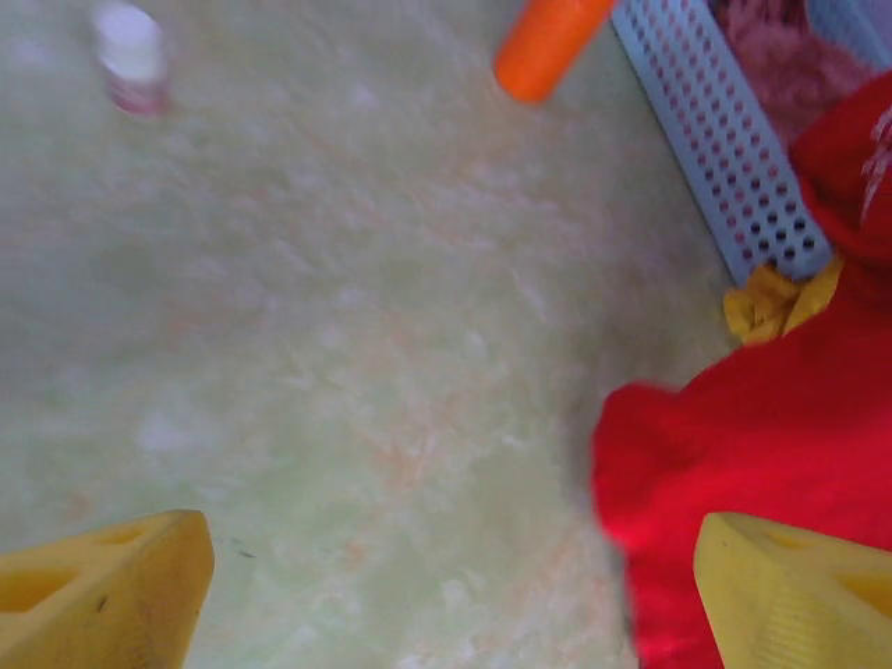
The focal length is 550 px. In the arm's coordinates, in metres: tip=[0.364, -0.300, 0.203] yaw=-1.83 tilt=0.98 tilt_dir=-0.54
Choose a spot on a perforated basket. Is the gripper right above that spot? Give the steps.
Perforated basket: at (724, 140)
Where the gripper would land: (296, 547)
Offset right in the image ≈ 0.283 m
Offset up in the image ≈ 0.305 m
Image right, in the arm's axes = (cos(yaw), sin(yaw)) = (cos(-1.83), sin(-1.83)) = (-0.256, -0.967)
Image up, in the arm's axes = (-sin(yaw), cos(yaw)) = (0.967, -0.256)
Move = offset right · image right + offset up · image up = 0.283 · (-0.256, -0.967) + 0.305 · (0.967, -0.256) = (0.222, -0.352) m
Target = tip + move = (0.364, -0.300) + (0.222, -0.352) = (0.586, -0.652) m
Distance to move = √(0.222² + (-0.352)²) = 0.416 m
Lined up (within 0.02 m)? 0.416 ≥ 0.02, so no
